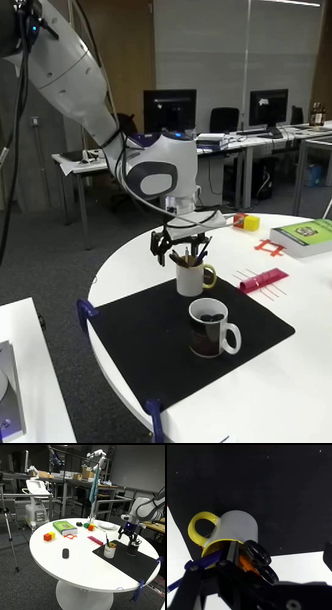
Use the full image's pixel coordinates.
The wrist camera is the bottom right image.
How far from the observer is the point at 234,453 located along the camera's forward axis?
0.815ft

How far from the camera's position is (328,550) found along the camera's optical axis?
149mm

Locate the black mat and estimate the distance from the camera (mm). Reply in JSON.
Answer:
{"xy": [277, 491], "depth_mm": 273}

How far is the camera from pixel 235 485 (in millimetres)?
272

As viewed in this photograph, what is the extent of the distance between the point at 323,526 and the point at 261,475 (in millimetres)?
153

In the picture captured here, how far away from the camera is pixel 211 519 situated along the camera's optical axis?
0.28 metres

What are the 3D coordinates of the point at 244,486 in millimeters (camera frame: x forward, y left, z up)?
(272, 9, 71)

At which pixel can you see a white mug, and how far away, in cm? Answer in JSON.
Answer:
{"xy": [240, 525], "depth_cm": 25.0}

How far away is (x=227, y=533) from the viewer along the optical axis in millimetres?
226

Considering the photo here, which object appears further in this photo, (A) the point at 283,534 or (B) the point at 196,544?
(B) the point at 196,544

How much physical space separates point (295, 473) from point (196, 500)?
0.18 m

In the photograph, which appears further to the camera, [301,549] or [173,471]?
[301,549]

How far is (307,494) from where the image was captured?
0.27 metres

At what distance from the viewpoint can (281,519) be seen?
0.977 feet

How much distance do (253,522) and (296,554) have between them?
0.403 feet

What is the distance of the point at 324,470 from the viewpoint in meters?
0.25

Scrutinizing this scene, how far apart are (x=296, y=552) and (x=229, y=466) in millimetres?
217

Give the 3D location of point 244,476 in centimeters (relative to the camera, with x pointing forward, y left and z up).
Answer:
(26.4, 0.8, 8.6)

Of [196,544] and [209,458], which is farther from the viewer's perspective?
[196,544]
